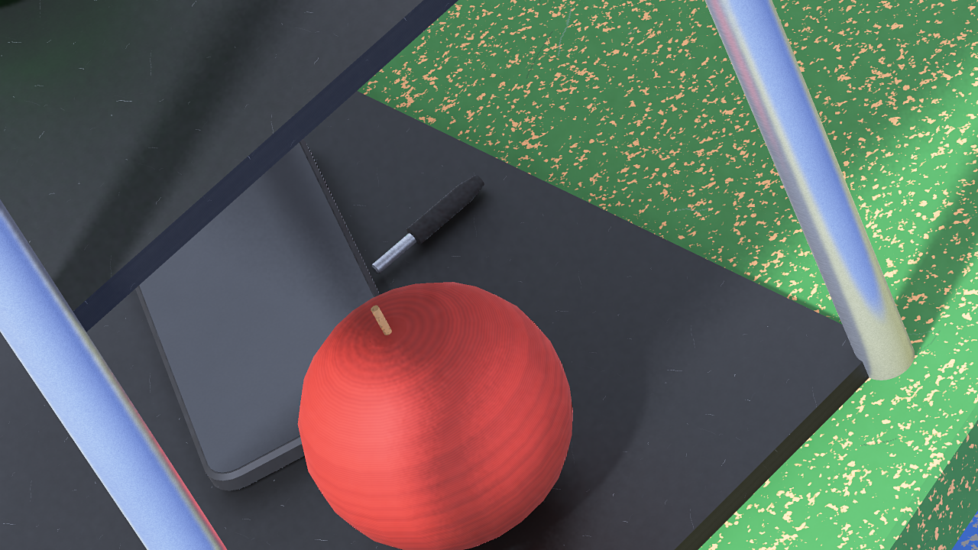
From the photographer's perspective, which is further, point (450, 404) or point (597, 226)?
point (597, 226)

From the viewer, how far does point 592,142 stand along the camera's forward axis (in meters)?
1.094

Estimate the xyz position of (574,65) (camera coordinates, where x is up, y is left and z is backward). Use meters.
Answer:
(0.074, -0.030, -1.128)

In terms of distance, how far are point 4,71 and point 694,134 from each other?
30.2 cm

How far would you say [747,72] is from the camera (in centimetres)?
88.3

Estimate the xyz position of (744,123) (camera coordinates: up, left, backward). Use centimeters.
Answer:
(5.1, -8.6, -107.1)

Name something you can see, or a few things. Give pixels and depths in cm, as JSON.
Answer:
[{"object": "plug", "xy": [432, 220], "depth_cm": 107.4}]

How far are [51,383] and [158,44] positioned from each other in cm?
11.3

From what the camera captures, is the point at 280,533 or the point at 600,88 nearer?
the point at 280,533

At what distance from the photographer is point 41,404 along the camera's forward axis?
109.1 centimetres

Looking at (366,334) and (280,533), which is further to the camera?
(280,533)

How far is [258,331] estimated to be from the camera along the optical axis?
3.486ft

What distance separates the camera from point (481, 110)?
1.129 metres

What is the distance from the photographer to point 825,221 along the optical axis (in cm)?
91.9

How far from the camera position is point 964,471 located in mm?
940

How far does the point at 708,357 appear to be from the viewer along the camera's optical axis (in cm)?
98.7

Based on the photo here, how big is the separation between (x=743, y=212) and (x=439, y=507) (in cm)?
17.6

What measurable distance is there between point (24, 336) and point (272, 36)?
0.113 m
